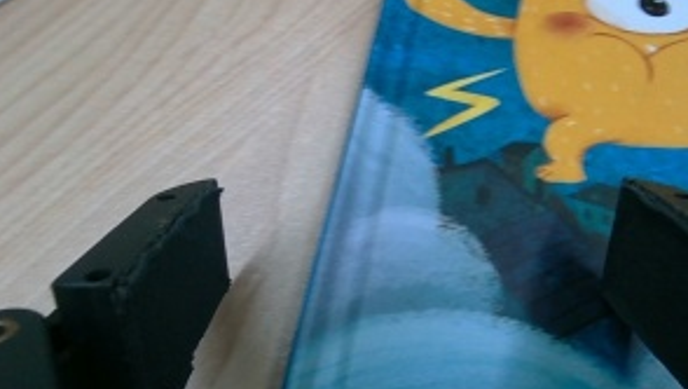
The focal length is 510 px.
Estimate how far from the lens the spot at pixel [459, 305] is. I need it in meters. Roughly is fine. 0.09
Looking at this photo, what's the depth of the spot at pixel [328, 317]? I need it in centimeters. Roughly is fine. 10
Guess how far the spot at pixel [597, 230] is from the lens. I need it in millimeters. 99
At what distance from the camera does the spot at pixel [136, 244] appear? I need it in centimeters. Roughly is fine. 7
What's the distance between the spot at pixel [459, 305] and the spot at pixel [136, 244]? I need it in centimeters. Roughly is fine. 6
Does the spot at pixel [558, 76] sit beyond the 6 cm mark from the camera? yes
